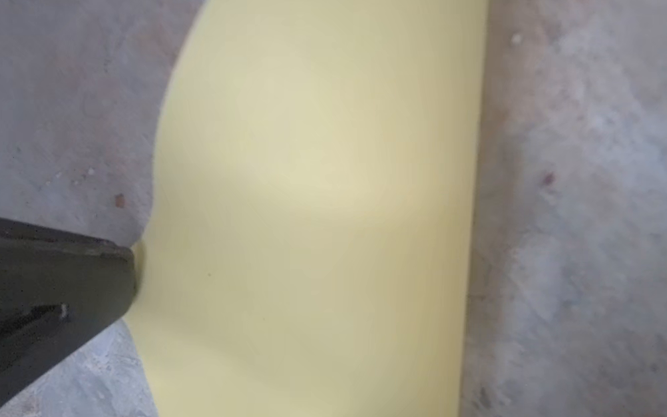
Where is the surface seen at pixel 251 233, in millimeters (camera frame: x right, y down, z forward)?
(-19, 6, 102)

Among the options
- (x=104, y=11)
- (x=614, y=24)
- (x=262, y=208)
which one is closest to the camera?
(x=614, y=24)

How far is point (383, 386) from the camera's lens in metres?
0.092

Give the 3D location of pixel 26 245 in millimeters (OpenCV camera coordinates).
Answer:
(-66, 8, 99)

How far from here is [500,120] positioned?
0.265ft

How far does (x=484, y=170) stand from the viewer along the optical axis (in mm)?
82

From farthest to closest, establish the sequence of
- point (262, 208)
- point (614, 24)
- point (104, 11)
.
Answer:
1. point (104, 11)
2. point (262, 208)
3. point (614, 24)

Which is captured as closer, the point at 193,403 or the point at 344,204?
the point at 344,204

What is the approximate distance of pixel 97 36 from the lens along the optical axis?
0.124 metres

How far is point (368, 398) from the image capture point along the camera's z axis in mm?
94

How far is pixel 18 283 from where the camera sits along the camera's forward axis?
3.75 inches

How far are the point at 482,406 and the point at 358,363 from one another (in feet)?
0.088

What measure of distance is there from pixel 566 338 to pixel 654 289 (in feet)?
0.052

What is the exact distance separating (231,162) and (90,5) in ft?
0.191

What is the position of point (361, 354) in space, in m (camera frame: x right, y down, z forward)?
(0.006, 0.030, 0.093)

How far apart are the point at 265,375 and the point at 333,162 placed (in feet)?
0.164

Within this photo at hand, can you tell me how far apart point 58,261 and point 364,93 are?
0.244 ft

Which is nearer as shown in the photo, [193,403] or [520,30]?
[520,30]

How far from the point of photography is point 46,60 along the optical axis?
0.437 ft

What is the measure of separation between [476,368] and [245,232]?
0.057m

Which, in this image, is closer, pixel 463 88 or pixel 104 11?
pixel 463 88

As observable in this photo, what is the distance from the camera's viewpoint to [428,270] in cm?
8.7

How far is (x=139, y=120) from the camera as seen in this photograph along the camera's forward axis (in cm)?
11.9
